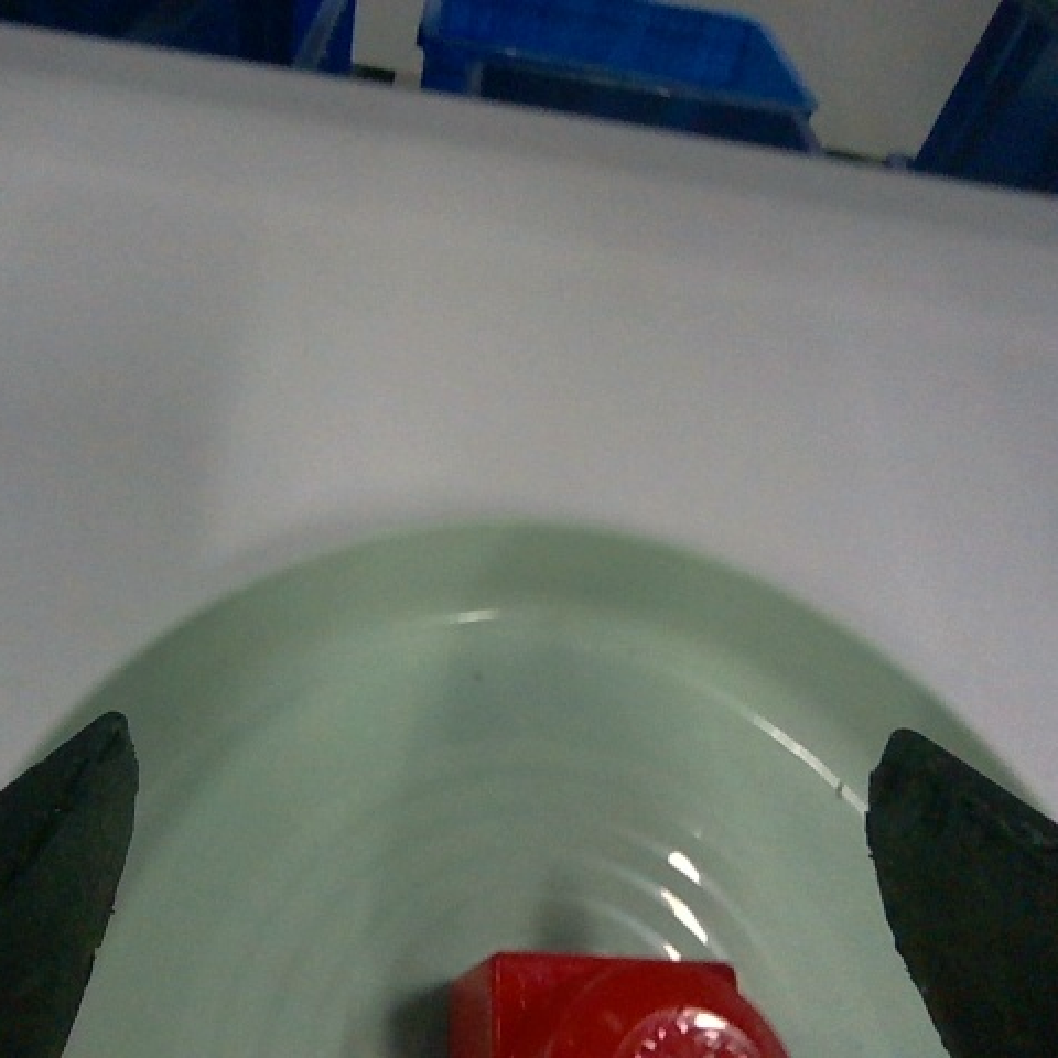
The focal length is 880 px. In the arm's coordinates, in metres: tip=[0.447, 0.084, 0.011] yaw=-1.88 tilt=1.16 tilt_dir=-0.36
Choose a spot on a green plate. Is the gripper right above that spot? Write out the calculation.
Green plate: at (435, 750)
Going straight down, the gripper lands at: (444, 869)
Gap right in the picture ~ -0.001 m
Gap up in the picture ~ 0.021 m
Picture right, in the arm's axes = (cos(yaw), sin(yaw)) = (cos(-1.88), sin(-1.88)) = (-0.304, -0.953)
Picture up, in the arm's axes = (-sin(yaw), cos(yaw)) = (0.953, -0.304)
Move = gap right * picture right + gap up * picture up = -0.001 * (-0.304, -0.953) + 0.021 * (0.953, -0.304) = (0.020, -0.005) m
Goal = tip + move = (0.447, 0.084) + (0.020, -0.005) = (0.467, 0.079) m
Distance to move = sqrt(0.020**2 + (-0.005)**2) = 0.021 m
Lined up (within 0.02 m)? 0.021 >= 0.02, so no
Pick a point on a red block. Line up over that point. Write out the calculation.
Red block: at (527, 1003)
Going straight down, the gripper lands at: (444, 869)
Gap right in the picture ~ 0.009 m
Gap up in the picture ~ -0.021 m
Picture right, in the arm's axes = (cos(yaw), sin(yaw)) = (cos(-1.88), sin(-1.88)) = (-0.304, -0.953)
Picture up, in the arm's axes = (-sin(yaw), cos(yaw)) = (0.953, -0.304)
Move = gap right * picture right + gap up * picture up = 0.009 * (-0.304, -0.953) + (-0.021) * (0.953, -0.304) = (-0.023, -0.002) m
Goal = tip + move = (0.447, 0.084) + (-0.023, -0.002) = (0.424, 0.082) m
Distance to move = sqrt((-0.023)**2 + (-0.002)**2) = 0.023 m
Lined up to begin with (within 0.02 m)? 0.023 >= 0.02, so no
